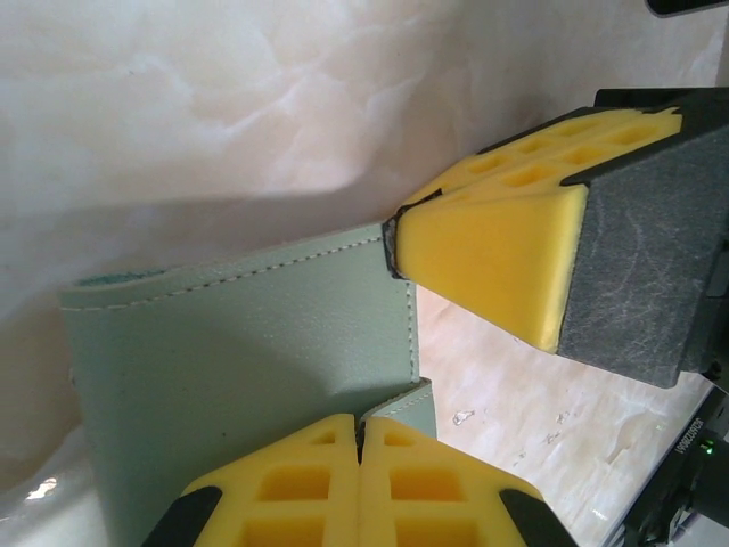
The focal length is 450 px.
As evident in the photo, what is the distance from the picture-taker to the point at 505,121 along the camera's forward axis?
136 mm

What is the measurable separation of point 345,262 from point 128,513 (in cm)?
5.9

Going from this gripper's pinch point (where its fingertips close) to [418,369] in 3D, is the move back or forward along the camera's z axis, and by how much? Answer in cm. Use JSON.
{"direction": "forward", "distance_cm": 1.8}

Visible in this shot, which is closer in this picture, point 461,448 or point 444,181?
point 444,181

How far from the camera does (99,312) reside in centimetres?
6.6

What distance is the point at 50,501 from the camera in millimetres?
82

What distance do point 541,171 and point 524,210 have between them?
0.057ft

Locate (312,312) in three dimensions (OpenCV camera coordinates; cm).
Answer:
(-0.9, 0.7, 9.0)

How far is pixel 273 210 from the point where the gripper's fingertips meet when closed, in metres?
0.052

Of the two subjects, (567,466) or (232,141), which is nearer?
(232,141)

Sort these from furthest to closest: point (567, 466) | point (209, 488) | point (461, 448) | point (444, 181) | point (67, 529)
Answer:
point (567, 466) → point (461, 448) → point (444, 181) → point (67, 529) → point (209, 488)

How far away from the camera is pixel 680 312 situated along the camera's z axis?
0.299 feet

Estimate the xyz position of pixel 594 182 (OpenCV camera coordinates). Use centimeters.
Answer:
(4.2, -1.7, 7.9)

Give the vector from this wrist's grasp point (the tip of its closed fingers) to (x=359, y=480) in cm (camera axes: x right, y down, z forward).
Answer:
(0.0, -0.4, -2.8)

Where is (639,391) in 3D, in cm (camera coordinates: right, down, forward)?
(17.3, 7.0, 27.1)

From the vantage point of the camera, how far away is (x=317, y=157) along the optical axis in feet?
0.329

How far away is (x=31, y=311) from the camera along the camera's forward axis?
0.074 meters

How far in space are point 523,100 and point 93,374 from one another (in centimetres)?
13.6

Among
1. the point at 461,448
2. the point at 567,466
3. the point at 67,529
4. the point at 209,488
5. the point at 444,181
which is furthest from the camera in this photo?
the point at 567,466

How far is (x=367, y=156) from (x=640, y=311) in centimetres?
6.8

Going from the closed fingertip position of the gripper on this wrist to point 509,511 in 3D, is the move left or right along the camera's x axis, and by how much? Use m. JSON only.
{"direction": "right", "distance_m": 0.019}

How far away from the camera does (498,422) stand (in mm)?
175

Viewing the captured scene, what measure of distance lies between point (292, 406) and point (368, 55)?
7.9 centimetres

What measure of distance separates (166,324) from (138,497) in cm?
2.9

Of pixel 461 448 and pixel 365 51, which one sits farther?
pixel 461 448

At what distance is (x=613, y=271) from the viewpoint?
86 millimetres

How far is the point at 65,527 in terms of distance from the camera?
0.085m
